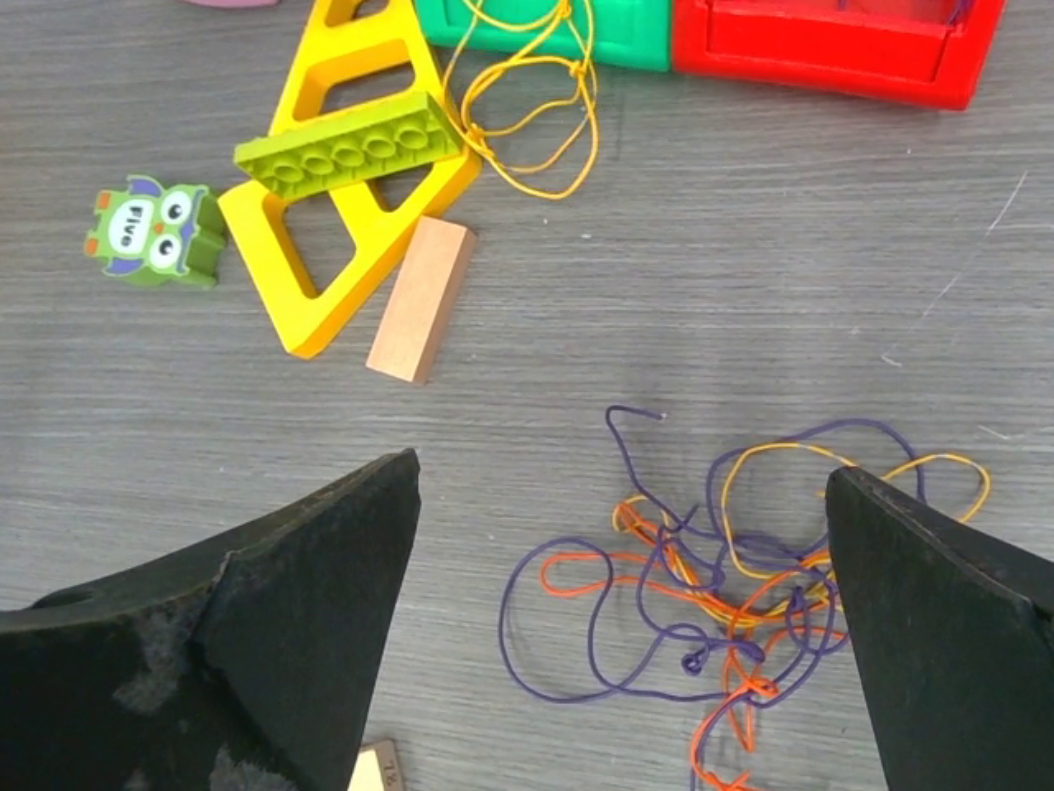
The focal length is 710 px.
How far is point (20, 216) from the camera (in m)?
0.403
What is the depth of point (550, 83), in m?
0.343
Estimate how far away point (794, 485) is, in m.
0.288
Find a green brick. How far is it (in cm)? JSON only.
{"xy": [369, 140], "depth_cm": 30.9}
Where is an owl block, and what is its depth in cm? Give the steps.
Position in the image: (155, 239)
Edges: (148, 284), (163, 188)
Apparent span = sqrt((163 - 148)**2 + (284 - 188)**2) = 97 px
Real span ~ 5.0 cm
Depth = focal length * real span / apparent span = 710 * 5.0 / 97 = 36.6 cm
